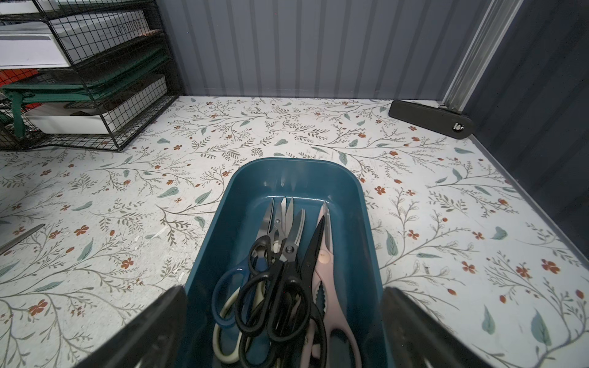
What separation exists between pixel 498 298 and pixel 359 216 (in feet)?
0.55

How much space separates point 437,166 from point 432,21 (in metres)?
0.32

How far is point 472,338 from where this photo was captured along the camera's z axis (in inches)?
7.87

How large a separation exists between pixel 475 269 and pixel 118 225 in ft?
1.57

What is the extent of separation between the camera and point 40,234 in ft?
0.98

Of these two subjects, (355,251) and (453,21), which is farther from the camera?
(453,21)

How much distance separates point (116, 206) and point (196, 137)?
0.657 feet

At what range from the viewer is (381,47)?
0.50m

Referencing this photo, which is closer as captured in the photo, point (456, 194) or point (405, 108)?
point (456, 194)

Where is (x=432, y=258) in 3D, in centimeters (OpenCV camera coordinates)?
(18.2, 9.1, 25.5)

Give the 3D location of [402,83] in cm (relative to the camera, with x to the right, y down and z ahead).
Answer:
(31.1, -23.9, 54.7)

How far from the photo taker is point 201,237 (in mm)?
290

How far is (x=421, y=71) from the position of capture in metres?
0.52

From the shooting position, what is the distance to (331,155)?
40.4 cm

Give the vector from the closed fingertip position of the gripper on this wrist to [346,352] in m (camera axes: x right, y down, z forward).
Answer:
(0.056, 0.098, 0.096)

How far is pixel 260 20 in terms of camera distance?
19.68 inches

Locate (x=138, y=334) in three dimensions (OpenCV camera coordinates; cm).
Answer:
(-4.5, 4.4, 6.3)

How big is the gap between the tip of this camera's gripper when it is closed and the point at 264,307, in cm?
10.4

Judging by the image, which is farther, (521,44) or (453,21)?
(453,21)

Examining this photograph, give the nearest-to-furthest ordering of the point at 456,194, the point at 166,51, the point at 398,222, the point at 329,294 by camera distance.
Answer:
the point at 329,294, the point at 398,222, the point at 456,194, the point at 166,51

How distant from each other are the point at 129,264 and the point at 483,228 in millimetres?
472

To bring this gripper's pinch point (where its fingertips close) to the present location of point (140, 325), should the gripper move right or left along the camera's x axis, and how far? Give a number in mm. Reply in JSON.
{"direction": "left", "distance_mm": 47}

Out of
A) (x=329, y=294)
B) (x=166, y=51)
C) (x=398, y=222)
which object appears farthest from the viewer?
(x=166, y=51)

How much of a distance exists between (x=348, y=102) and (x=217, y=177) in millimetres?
396

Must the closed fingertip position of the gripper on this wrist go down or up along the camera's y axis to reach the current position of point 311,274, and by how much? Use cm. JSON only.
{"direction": "down", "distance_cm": 4.4}

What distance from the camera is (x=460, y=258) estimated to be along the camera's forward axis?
254 mm

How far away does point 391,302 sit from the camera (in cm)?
8.4
